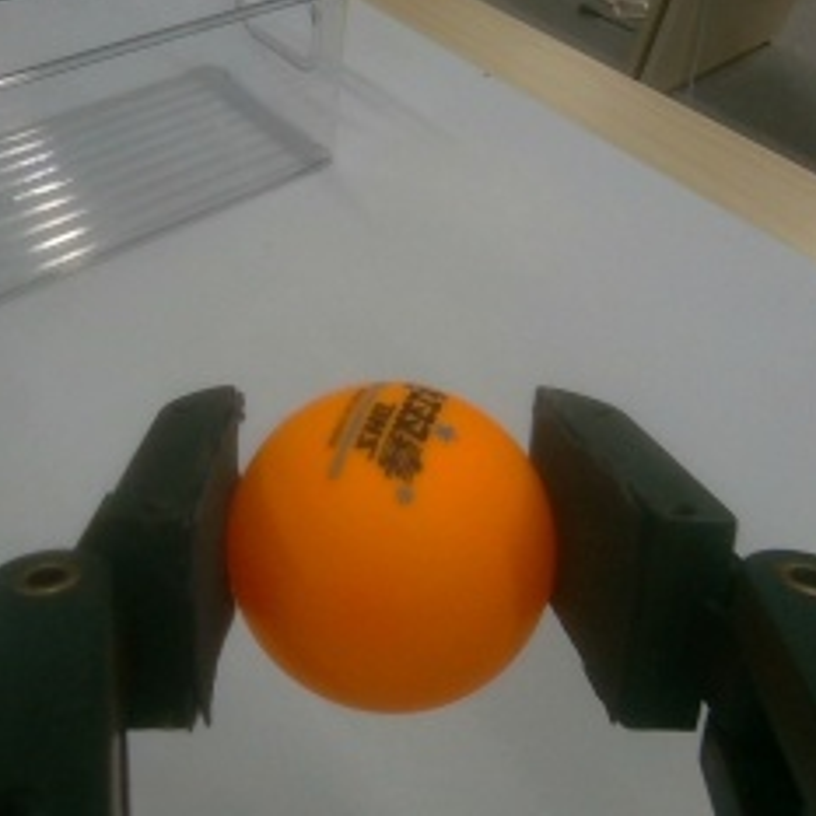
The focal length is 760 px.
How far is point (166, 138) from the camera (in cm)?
31.4
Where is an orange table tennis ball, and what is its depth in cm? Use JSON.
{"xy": [386, 534], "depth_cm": 7.0}
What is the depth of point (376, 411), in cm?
7.8
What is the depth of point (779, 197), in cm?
34.8
